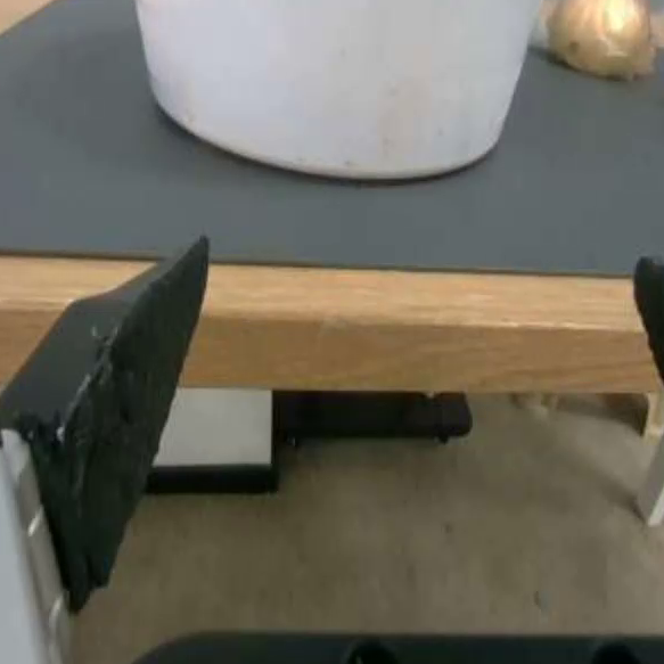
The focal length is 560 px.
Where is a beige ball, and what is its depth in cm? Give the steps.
Pixel: (599, 25)
Edges: (547, 23), (649, 23)
Size in the image = 649 − 547 = 102 px
Physical size ≈ 7.9 cm
Distance from the camera = focal length × physical size / size in the image = 560 × 7.9 / 102 = 43.4 cm
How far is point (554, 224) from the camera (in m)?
0.230
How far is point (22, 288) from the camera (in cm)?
16.0
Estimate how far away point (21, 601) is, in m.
0.059
